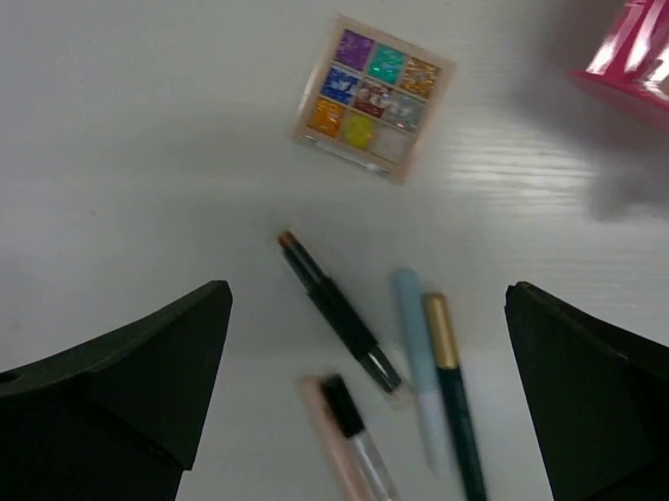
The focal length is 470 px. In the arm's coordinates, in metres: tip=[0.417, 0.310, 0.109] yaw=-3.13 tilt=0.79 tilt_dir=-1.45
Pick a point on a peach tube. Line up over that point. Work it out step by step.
Peach tube: pixel (326, 435)
Spot straight below the gripper: (392, 246)
Gap right in the image ≈ -0.039 m
Gap up in the image ≈ -0.114 m
Image right, in the arm's axes = (cos(yaw), sin(yaw)) = (cos(-3.13), sin(-3.13)) = (-1.000, -0.012)
Image up, in the arm's axes = (-sin(yaw), cos(yaw)) = (0.012, -1.000)
Move = gap right · image right + gap up · image up = -0.039 · (-1.000, -0.012) + (-0.114) · (0.012, -1.000) = (0.038, 0.114) m
Goal = tip + move = (0.417, 0.310) + (0.038, 0.114) = (0.455, 0.424) m
Distance to move = √(0.038² + 0.114²) = 0.120 m
Lined up before moving (within 0.02 m)? 0.120 ≥ 0.02, so no
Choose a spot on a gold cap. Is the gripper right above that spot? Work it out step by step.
Gold cap: pixel (441, 332)
Spot straight below the gripper: (392, 246)
Gap right in the image ≈ 0.027 m
Gap up in the image ≈ -0.047 m
Image right, in the arm's axes = (cos(yaw), sin(yaw)) = (cos(-3.13), sin(-3.13)) = (-1.000, -0.012)
Image up, in the arm's axes = (-sin(yaw), cos(yaw)) = (0.012, -1.000)
Move = gap right · image right + gap up · image up = 0.027 · (-1.000, -0.012) + (-0.047) · (0.012, -1.000) = (-0.028, 0.047) m
Goal = tip + move = (0.417, 0.310) + (-0.028, 0.047) = (0.389, 0.357) m
Distance to move = √((-0.028)² + 0.047²) = 0.055 m
Lined up (within 0.02 m)? 0.055 ≥ 0.02, so no
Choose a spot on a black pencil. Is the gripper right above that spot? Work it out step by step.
Black pencil: pixel (339, 312)
Spot straight below the gripper: (392, 246)
Gap right in the image ≈ -0.029 m
Gap up in the image ≈ -0.037 m
Image right, in the arm's axes = (cos(yaw), sin(yaw)) = (cos(-3.13), sin(-3.13)) = (-1.000, -0.012)
Image up, in the arm's axes = (-sin(yaw), cos(yaw)) = (0.012, -1.000)
Move = gap right · image right + gap up · image up = -0.029 · (-1.000, -0.012) + (-0.037) · (0.012, -1.000) = (0.029, 0.037) m
Goal = tip + move = (0.417, 0.310) + (0.029, 0.037) = (0.446, 0.347) m
Distance to move = √(0.029² + 0.037²) = 0.047 m
Lined up (within 0.02 m)? 0.047 ≥ 0.02, so no
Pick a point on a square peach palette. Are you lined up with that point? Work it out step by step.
Square peach palette: pixel (370, 97)
Spot straight below the gripper: (392, 246)
Gap right in the image ≈ -0.011 m
Gap up in the image ≈ 0.082 m
Image right, in the arm's axes = (cos(yaw), sin(yaw)) = (cos(-3.13), sin(-3.13)) = (-1.000, -0.012)
Image up, in the arm's axes = (-sin(yaw), cos(yaw)) = (0.012, -1.000)
Move = gap right · image right + gap up · image up = -0.011 · (-1.000, -0.012) + 0.082 · (0.012, -1.000) = (0.012, -0.082) m
Goal = tip + move = (0.417, 0.310) + (0.012, -0.082) = (0.429, 0.228) m
Distance to move = √(0.012² + (-0.082)²) = 0.083 m
Lined up (within 0.02 m)? 0.083 ≥ 0.02, so no
